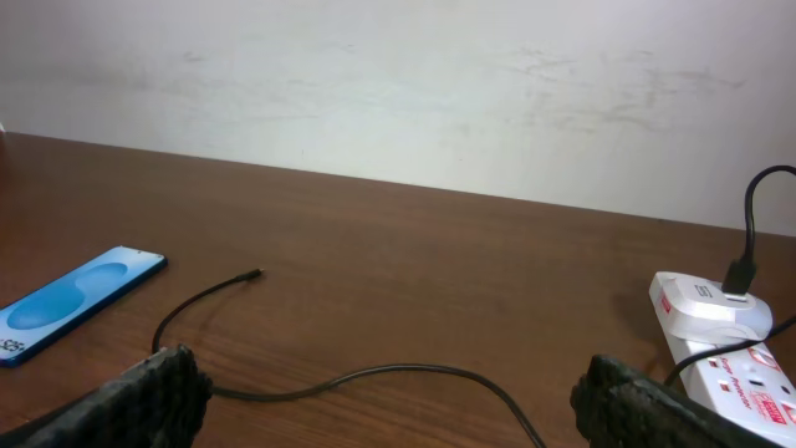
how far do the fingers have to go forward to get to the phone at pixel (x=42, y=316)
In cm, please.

21.3

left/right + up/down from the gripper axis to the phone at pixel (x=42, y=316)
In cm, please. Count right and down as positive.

(-31.3, 15.1)

